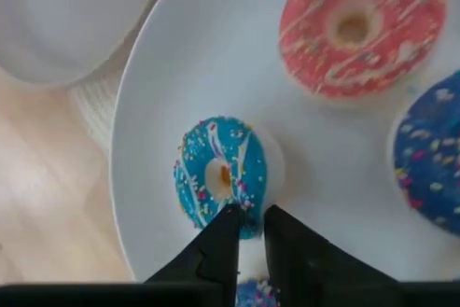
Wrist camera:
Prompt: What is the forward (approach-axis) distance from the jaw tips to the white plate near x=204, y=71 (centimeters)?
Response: approximately 3.8 centimeters

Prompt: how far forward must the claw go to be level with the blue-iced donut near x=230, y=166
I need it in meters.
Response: approximately 0.006 meters

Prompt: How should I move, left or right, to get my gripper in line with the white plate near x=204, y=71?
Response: left

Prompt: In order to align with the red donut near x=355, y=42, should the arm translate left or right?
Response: right

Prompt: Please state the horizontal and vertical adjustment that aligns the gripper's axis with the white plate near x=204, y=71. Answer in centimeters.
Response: left 2.0 centimeters, up 4.8 centimeters

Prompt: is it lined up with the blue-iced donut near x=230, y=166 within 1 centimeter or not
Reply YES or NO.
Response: NO

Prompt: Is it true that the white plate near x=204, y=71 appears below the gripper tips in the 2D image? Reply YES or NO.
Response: NO

